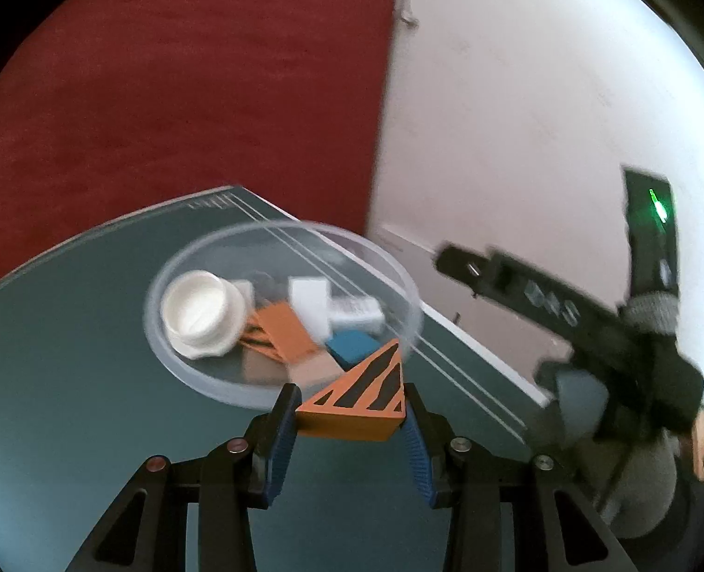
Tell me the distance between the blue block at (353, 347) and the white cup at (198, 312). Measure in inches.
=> 5.0
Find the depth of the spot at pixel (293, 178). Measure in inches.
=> 30.2
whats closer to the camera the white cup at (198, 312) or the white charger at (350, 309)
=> white cup
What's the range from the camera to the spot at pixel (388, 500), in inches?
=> 6.3
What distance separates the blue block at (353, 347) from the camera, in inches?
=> 8.5
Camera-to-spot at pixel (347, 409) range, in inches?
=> 4.0
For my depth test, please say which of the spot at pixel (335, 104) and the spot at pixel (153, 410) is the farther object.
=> spot at pixel (335, 104)
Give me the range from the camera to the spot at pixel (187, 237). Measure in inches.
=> 15.7
